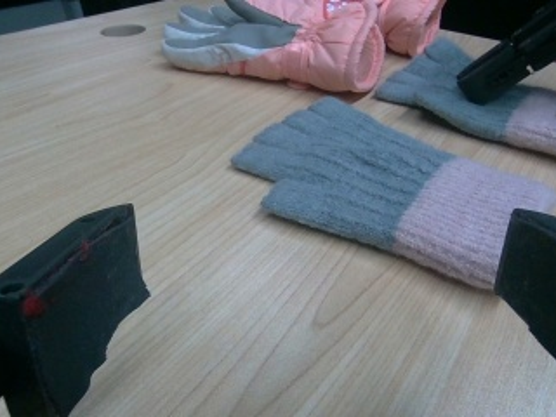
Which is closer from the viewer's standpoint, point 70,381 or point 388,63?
point 70,381

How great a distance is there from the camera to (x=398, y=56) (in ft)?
1.229

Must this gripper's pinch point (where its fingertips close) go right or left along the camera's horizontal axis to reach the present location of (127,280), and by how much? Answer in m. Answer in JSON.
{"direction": "left", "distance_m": 0.046}

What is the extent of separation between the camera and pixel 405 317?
5.82 inches

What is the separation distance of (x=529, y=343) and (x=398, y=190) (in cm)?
8.5

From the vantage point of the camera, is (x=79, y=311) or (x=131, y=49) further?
(x=131, y=49)

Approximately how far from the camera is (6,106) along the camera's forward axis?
11.13 inches

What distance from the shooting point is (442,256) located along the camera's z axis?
6.23 inches

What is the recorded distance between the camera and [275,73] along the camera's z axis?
0.306 meters

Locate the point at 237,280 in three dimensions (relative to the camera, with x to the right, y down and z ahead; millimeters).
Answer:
(-17, 31, 160)

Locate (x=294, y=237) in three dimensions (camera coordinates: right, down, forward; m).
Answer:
(0.008, 0.014, 0.180)

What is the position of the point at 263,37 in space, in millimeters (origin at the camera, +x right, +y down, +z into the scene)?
(-12, -139, 307)

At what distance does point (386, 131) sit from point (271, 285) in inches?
5.24

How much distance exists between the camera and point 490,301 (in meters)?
0.154

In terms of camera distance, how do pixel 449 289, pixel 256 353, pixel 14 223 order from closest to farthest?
pixel 256 353
pixel 449 289
pixel 14 223

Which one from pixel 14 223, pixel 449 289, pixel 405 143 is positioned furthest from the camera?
pixel 405 143

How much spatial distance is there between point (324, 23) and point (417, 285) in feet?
0.737

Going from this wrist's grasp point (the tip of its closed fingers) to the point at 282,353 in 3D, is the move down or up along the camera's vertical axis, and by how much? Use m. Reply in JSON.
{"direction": "down", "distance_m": 0.045}

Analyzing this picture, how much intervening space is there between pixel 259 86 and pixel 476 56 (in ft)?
0.756

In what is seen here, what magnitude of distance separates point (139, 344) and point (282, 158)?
0.399 ft

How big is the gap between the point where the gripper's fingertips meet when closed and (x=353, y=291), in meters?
0.055

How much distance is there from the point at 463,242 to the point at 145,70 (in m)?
0.305

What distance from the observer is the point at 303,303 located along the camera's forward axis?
0.152 m

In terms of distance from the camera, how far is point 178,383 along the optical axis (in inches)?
5.00

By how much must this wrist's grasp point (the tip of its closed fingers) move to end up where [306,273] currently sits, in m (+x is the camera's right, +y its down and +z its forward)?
(0.001, 0.021, 0.051)

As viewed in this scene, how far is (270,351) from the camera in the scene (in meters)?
0.136

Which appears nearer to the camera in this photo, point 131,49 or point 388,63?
point 388,63
